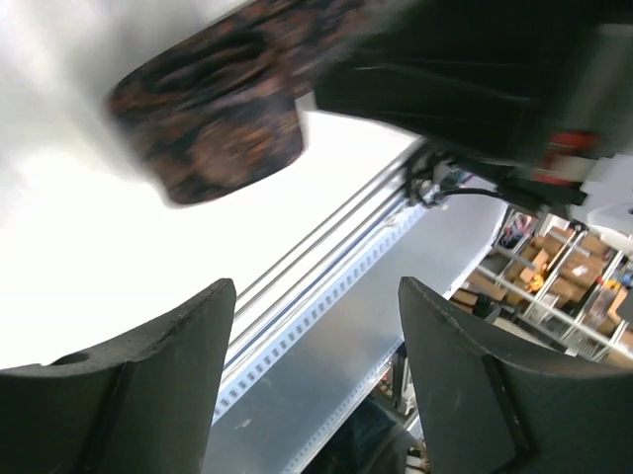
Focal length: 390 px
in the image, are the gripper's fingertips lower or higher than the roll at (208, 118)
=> lower
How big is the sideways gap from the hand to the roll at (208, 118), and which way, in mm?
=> 41 mm to the left
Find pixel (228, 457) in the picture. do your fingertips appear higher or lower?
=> higher
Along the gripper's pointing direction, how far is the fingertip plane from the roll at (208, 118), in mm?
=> 52 mm
